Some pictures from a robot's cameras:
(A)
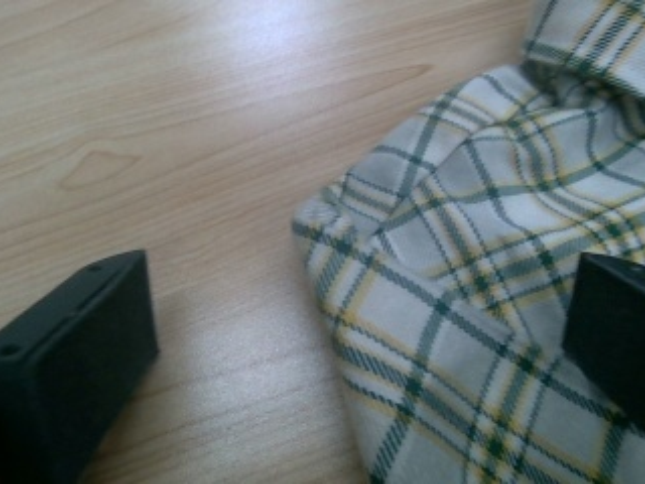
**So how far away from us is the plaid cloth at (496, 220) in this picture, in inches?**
About 4 inches.

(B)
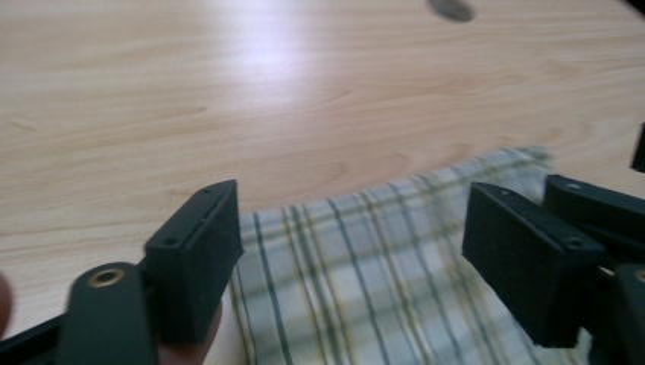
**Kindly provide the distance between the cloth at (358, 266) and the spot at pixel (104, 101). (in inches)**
I get 7 inches.

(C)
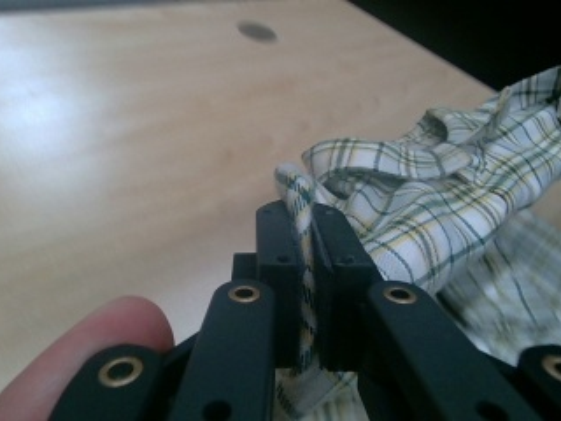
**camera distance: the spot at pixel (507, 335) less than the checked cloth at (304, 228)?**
No.

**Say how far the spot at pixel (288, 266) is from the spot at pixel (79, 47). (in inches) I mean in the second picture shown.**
Approximately 8 inches.

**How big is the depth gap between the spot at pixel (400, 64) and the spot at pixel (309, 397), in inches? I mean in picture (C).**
By about 16 inches.

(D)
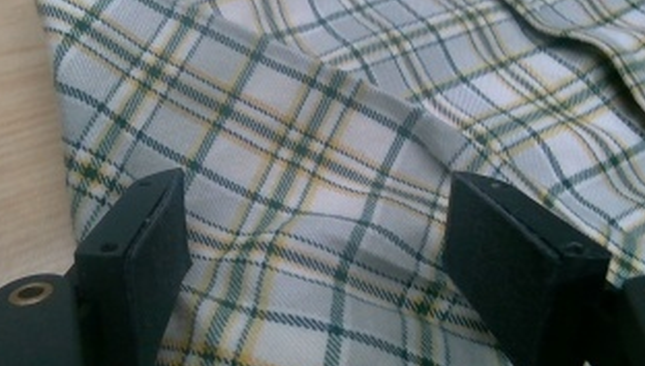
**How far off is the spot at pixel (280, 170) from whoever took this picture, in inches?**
Somewhere near 5 inches.

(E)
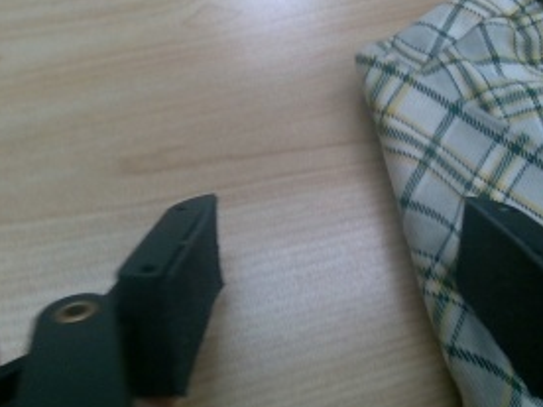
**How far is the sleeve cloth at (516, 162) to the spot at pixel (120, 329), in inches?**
Approximately 4 inches.

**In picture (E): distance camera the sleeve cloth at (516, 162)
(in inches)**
The depth is 5 inches.

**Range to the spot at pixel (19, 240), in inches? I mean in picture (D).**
It's 4 inches away.

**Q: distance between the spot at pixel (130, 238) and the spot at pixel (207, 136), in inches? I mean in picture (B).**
3 inches

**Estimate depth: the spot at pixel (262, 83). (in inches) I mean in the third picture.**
Maybe 15 inches.

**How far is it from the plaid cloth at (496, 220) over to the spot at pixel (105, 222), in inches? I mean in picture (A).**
About 4 inches, straight-line.

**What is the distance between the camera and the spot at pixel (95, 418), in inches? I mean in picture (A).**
That's 3 inches.

